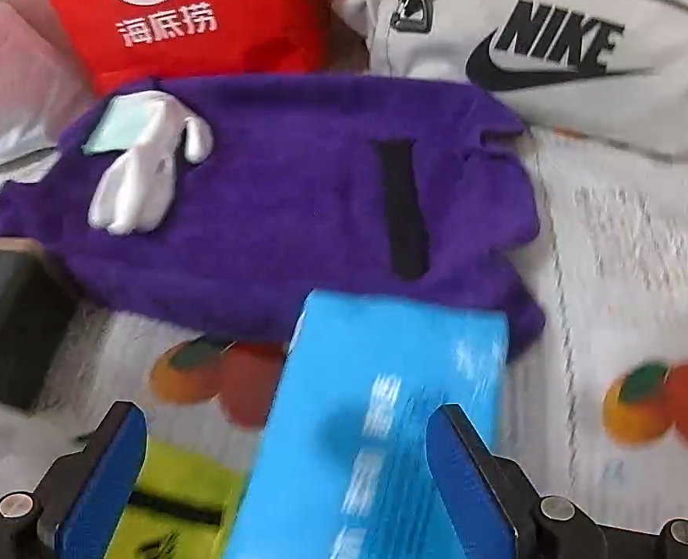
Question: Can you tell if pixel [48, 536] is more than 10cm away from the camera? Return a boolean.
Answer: false

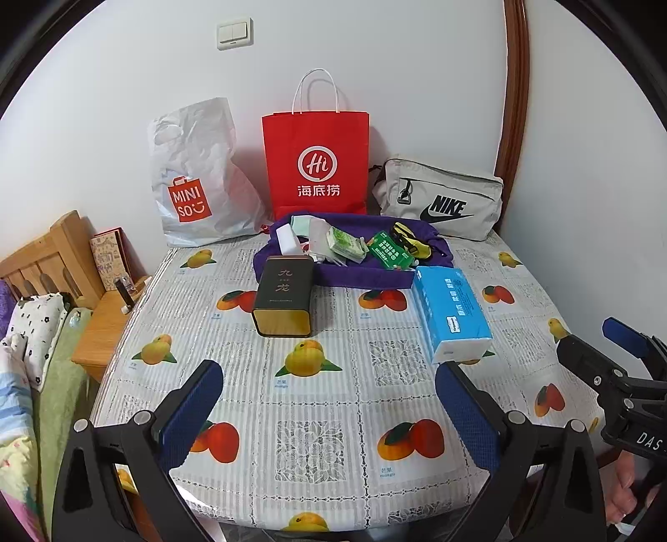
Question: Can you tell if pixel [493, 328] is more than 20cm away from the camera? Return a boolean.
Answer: true

